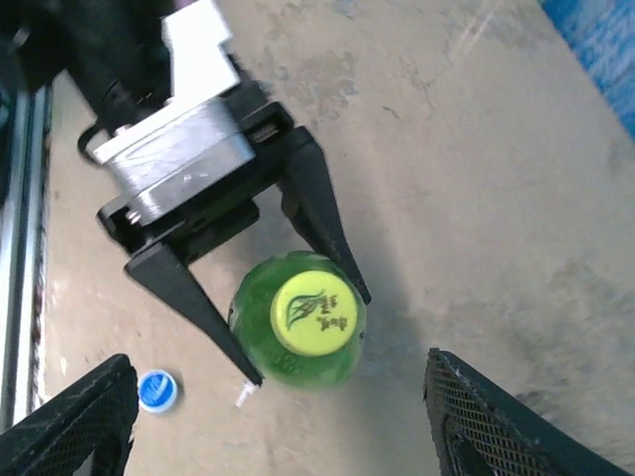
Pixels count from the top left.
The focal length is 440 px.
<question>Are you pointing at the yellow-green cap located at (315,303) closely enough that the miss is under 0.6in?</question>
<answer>No</answer>
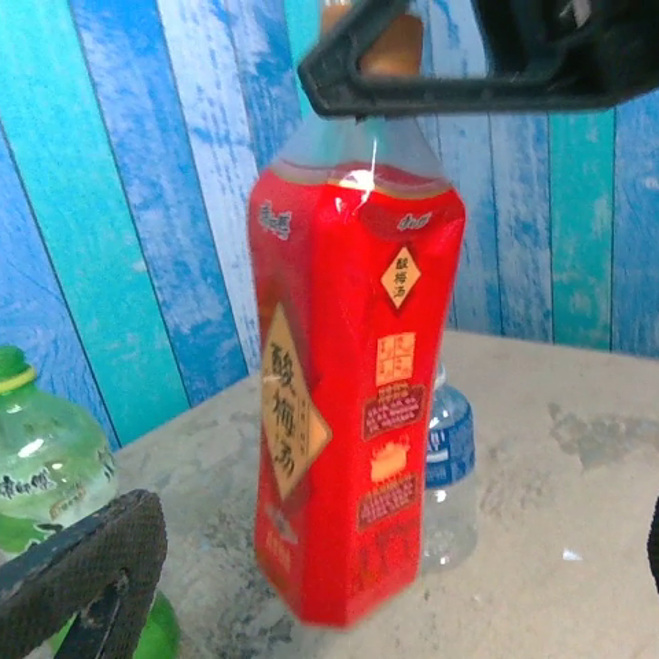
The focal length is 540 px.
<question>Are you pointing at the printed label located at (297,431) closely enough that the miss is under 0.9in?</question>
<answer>No</answer>
